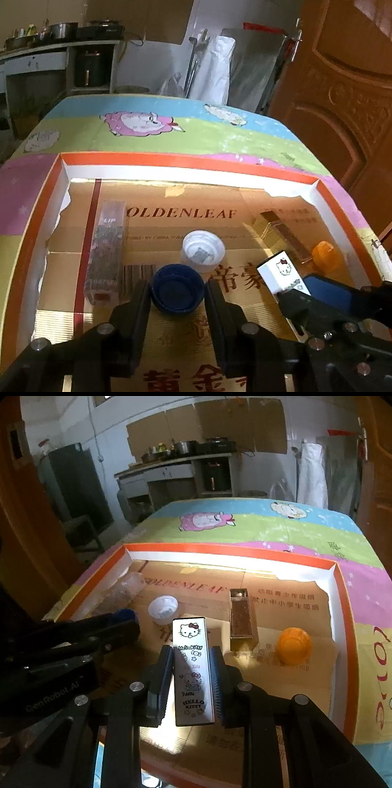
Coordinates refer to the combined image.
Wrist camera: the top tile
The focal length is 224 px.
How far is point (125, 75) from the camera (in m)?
1.518
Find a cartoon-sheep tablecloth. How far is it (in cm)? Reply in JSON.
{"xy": [144, 134], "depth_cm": 29.0}
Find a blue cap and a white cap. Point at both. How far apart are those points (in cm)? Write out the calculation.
Blue cap: pixel (177, 293), depth: about 12.4 cm
White cap: pixel (202, 251), depth: about 15.2 cm
Difference in the image plane: about 2.7 cm
Depth difference = 15.2 - 12.4 = 2.8 cm
Distance = sqrt(difference in the image plane^2 + depth difference^2) = sqrt(2.7^2 + 2.8^2) = 3.9 cm
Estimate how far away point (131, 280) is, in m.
0.141
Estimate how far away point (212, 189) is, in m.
0.225
